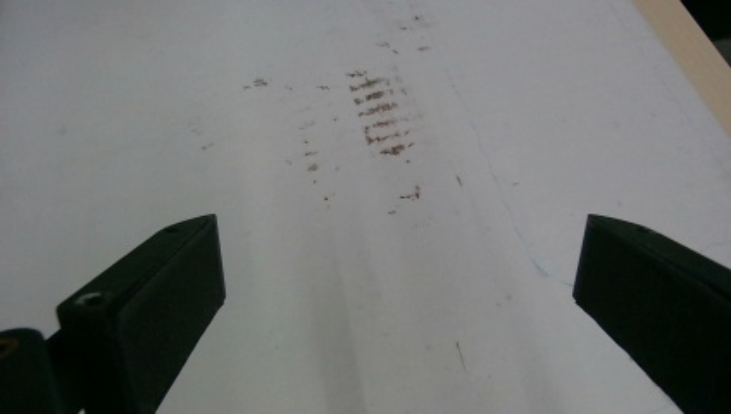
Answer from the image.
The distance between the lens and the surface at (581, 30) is 12.4 inches.
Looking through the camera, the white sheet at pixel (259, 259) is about 8.4 inches away.
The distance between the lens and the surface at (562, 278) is 9.0 inches.
